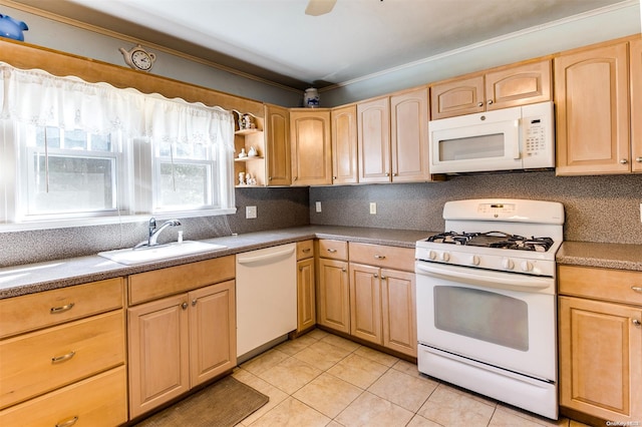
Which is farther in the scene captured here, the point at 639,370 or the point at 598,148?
the point at 598,148

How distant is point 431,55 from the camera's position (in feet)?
9.16

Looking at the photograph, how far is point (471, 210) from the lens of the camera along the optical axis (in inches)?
97.5

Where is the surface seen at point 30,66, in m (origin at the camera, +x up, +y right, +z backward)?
(0.78, -1.55, -1.72)

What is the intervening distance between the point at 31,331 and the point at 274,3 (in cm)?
214

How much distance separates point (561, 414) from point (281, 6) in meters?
2.90

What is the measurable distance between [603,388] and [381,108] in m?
2.29

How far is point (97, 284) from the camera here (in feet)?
5.32

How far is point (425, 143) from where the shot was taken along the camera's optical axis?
2508mm

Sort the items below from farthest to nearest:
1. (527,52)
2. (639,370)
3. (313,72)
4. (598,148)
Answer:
(313,72) → (527,52) → (598,148) → (639,370)

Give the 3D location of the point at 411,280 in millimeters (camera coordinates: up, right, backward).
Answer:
(-481, 654, -2322)

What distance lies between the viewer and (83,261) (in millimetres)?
1909

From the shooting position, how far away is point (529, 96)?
206cm

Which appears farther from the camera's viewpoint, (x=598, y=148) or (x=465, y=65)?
(x=465, y=65)

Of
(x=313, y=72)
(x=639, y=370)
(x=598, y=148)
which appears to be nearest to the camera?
(x=639, y=370)

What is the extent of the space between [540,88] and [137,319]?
2759 millimetres

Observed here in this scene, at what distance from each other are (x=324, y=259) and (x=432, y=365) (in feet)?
3.85

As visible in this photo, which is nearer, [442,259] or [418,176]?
[442,259]

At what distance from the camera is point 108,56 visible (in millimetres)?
2240

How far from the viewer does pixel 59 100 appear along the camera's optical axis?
6.10 feet

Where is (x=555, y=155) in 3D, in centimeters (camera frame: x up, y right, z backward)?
(36, 146, -200)

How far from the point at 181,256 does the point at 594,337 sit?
2328 mm

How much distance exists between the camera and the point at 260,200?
3.21 meters
